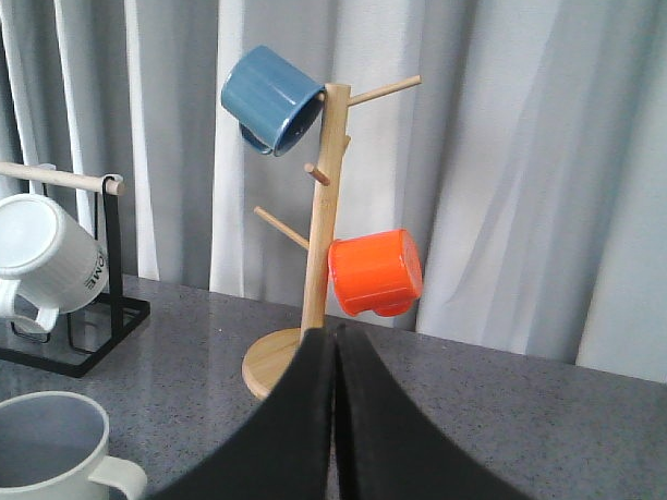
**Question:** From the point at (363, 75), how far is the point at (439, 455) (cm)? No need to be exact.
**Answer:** around 55 centimetres

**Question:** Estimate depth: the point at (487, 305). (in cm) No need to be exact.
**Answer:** around 61 centimetres

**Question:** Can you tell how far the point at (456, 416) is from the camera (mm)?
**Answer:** around 519 millimetres

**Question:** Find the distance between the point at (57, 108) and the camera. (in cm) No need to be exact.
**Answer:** around 67 centimetres

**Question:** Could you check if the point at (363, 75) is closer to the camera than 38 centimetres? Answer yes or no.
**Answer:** no

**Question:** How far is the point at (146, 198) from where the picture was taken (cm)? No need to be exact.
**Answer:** around 67 centimetres

